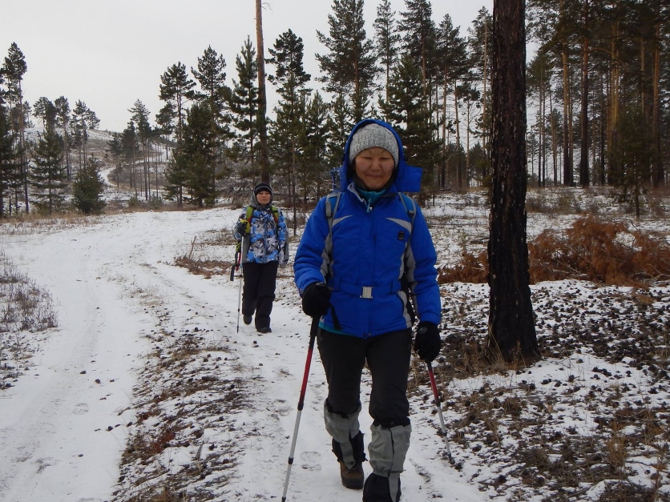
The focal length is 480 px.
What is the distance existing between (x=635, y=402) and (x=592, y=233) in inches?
241

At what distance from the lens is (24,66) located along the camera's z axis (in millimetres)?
46624

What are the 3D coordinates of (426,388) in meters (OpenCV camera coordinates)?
(0.99, 1.50, 5.31)

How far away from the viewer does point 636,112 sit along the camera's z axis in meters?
19.6

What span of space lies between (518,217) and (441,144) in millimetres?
24255

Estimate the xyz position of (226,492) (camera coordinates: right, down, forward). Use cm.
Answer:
(-78, 173, 343)

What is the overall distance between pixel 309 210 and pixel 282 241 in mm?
20842

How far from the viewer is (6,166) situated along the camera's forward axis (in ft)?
102

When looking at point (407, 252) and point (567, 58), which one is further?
point (567, 58)

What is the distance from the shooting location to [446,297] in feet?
28.8

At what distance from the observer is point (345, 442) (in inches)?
130

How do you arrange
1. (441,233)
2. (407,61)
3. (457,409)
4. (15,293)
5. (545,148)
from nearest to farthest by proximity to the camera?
(457,409) → (15,293) → (441,233) → (407,61) → (545,148)

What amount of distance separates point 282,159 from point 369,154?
21646 millimetres

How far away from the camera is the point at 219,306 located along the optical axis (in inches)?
389

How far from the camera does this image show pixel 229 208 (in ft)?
116

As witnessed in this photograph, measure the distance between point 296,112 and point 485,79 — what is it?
74.2 ft

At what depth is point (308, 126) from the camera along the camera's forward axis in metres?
24.7

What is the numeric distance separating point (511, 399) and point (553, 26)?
3282 cm

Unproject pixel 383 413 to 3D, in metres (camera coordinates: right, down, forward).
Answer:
(0.28, 0.95, 2.86)

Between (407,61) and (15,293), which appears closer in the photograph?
(15,293)

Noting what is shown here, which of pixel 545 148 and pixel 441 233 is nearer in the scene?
pixel 441 233

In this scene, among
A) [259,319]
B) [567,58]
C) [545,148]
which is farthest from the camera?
[545,148]

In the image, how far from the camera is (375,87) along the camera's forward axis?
1468 inches
